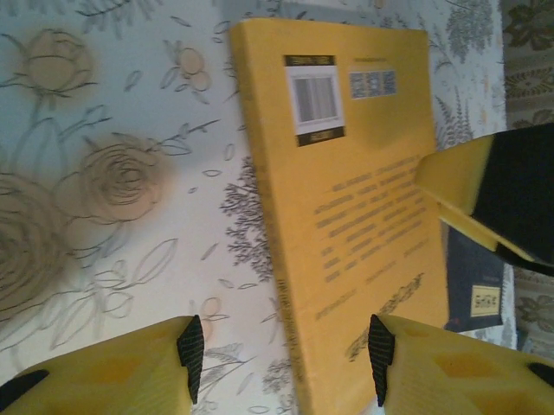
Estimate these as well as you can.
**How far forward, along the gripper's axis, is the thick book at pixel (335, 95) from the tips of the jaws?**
Roughly 0.103 metres

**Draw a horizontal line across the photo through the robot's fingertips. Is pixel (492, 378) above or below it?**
Below

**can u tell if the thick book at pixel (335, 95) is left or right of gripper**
Right

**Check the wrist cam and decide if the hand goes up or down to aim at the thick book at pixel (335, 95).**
Up

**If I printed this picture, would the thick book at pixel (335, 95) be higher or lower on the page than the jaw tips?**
Higher

